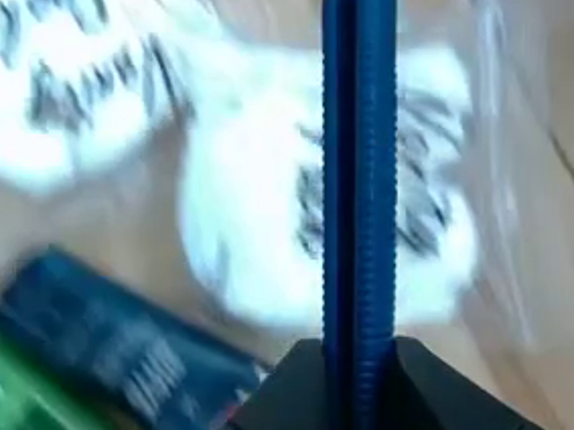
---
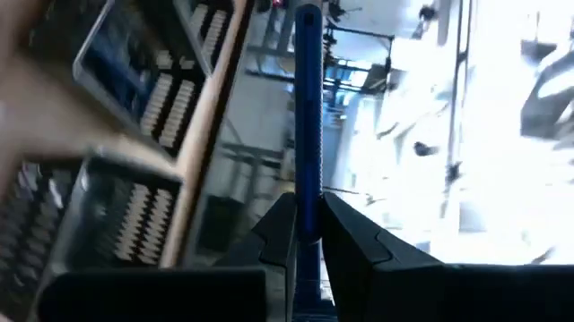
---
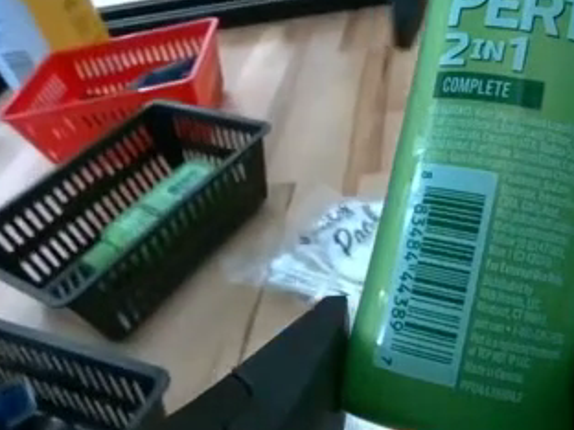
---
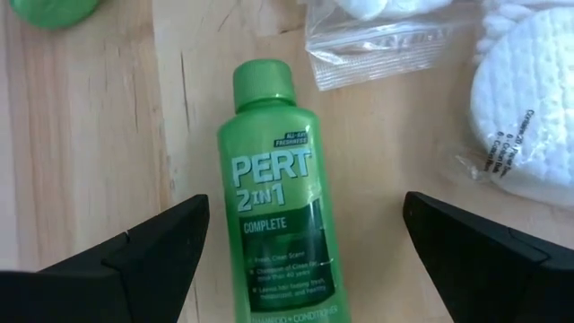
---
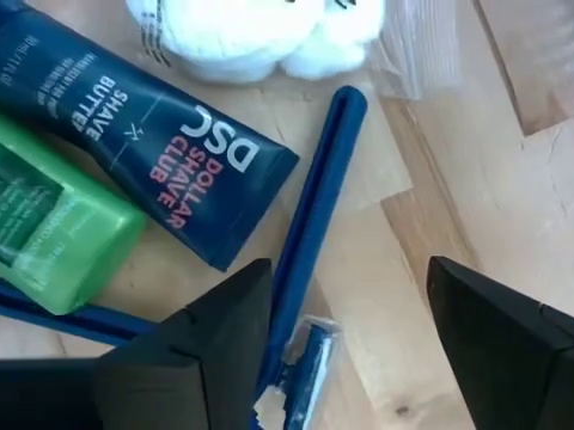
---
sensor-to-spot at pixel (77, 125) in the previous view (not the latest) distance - 13.0 centimetres.
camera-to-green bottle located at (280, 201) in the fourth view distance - 8.7 centimetres.
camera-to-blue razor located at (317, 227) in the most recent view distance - 12.8 centimetres.
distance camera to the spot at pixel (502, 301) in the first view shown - 17.1 centimetres.
